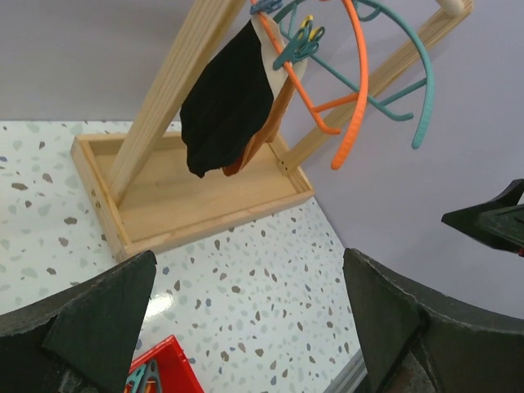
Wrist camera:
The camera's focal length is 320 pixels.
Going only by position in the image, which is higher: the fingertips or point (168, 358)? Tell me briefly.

In the image, the fingertips appear higher than point (168, 358).

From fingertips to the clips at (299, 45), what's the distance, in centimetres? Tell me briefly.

roughly 31.4 cm

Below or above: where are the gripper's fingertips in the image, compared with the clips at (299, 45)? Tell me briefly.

In the image, the gripper's fingertips are below the clips at (299, 45).

